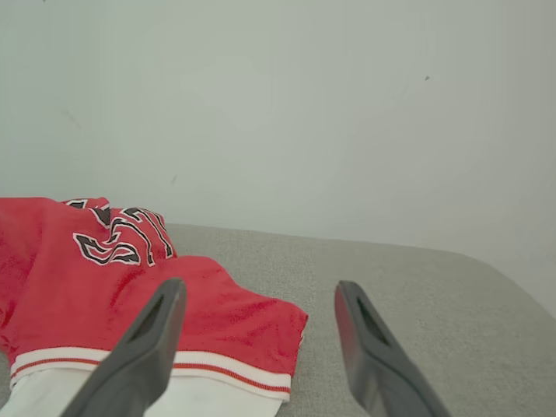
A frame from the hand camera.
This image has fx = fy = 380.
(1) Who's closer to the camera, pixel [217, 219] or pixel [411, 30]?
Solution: pixel [411, 30]
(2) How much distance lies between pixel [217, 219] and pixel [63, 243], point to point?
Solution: approx. 400 millimetres
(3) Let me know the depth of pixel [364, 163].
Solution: approx. 641 millimetres
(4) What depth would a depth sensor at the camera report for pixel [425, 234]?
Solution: approx. 697 millimetres
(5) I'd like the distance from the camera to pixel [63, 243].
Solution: approx. 267 millimetres
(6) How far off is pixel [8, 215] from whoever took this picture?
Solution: approx. 264 millimetres
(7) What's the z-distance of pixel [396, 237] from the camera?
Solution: approx. 695 millimetres
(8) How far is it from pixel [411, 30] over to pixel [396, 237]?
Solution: approx. 333 millimetres
